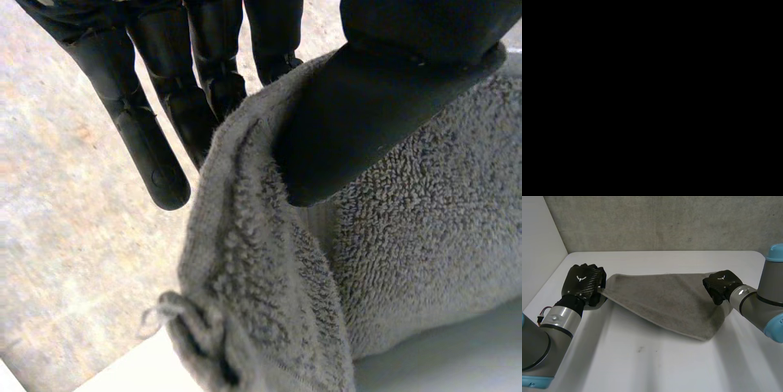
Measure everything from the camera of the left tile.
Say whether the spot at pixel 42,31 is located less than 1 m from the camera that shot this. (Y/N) Y.
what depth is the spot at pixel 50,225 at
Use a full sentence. The camera sees the spot at pixel 50,225 at a depth of 0.594 m.
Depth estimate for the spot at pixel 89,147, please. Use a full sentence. The spot at pixel 89,147 is at a depth of 0.616 m.
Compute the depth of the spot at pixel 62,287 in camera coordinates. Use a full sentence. The spot at pixel 62,287 is at a depth of 0.597 m.
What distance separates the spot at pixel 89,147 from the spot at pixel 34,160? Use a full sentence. The spot at pixel 34,160 lies at a distance from the spot at pixel 89,147 of about 0.096 m.
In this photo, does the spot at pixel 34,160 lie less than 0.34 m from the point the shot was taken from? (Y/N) N.
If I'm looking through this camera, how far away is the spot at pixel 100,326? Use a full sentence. Looking through the camera, the spot at pixel 100,326 is about 0.613 m away.
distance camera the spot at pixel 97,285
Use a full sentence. In this image, the depth of the spot at pixel 97,285 is roughly 0.614 m.
